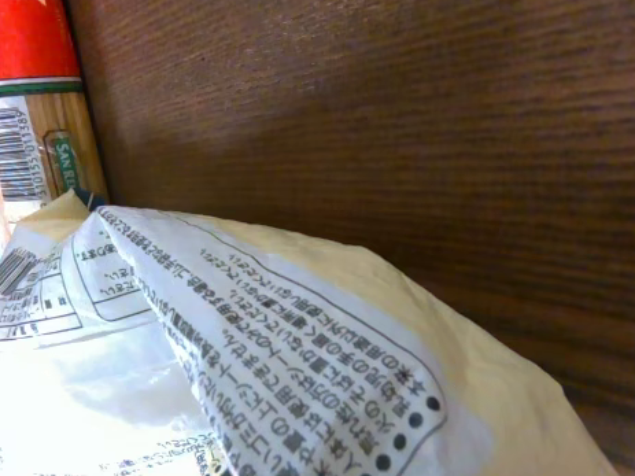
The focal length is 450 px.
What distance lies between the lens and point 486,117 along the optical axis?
0.08m

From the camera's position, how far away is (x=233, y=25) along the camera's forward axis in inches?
4.63

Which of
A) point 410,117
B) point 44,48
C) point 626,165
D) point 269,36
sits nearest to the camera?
point 626,165

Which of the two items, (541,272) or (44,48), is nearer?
(541,272)

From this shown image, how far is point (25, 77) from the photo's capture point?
161mm

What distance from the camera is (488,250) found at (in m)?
0.09

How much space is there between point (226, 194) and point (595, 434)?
109 mm

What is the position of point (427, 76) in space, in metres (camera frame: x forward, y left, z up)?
(0.085, -0.021, 0.031)

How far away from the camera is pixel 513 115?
7.6 centimetres

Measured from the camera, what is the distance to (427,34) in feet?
0.27

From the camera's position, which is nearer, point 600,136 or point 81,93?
point 600,136

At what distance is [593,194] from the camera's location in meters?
0.07

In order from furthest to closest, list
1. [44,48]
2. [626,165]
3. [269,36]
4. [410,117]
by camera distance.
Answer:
[44,48] → [269,36] → [410,117] → [626,165]

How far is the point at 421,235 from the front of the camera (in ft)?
0.31

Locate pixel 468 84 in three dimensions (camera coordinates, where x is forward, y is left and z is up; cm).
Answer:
(8.0, -2.7, 2.8)

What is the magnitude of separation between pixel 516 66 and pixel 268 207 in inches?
2.88

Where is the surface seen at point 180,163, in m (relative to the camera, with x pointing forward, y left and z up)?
(0.151, 0.047, 0.025)

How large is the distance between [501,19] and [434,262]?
0.154 feet

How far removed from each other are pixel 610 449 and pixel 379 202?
0.209ft

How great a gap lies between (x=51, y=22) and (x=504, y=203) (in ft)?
0.56

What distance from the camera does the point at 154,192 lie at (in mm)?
169
